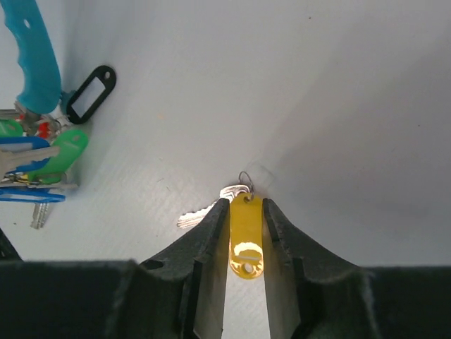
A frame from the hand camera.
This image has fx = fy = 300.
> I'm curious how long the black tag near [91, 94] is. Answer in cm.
I'd put the black tag near [91, 94] at 4.9 centimetres.
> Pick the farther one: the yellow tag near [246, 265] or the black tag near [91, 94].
My answer is the black tag.
